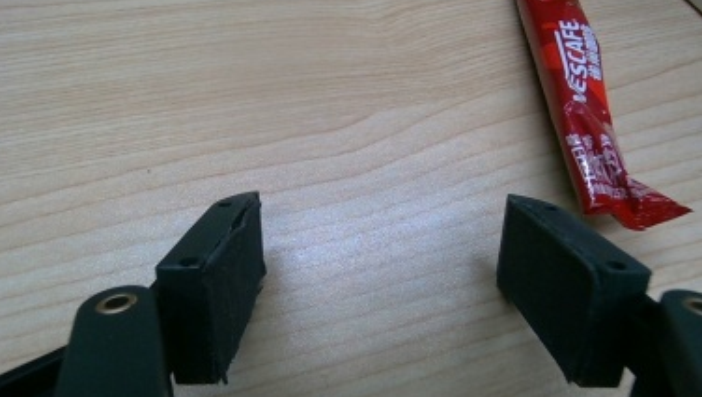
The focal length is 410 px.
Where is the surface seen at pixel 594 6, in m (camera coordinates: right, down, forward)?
(0.101, -0.079, 0.168)

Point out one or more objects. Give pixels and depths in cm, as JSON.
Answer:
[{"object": "coffee stick", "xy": [579, 107], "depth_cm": 12.0}]

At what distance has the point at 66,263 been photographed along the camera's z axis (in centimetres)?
10.8

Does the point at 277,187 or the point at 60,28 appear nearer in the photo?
the point at 277,187

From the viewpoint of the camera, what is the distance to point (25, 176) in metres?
0.12

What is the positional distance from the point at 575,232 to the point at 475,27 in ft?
0.37

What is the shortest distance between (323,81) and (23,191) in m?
0.10

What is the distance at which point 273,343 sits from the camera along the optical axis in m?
0.10

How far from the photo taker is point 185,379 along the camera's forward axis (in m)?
0.07

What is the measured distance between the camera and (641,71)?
15.0 cm

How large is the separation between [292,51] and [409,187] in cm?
7.1

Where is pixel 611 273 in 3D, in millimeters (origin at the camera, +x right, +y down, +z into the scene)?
(40, 12, 63)

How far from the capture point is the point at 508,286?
0.330 feet

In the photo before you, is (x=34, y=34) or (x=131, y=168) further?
(x=34, y=34)

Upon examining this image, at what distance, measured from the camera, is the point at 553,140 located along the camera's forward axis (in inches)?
5.23

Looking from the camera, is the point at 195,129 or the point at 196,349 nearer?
the point at 196,349

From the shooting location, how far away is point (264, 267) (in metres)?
0.10
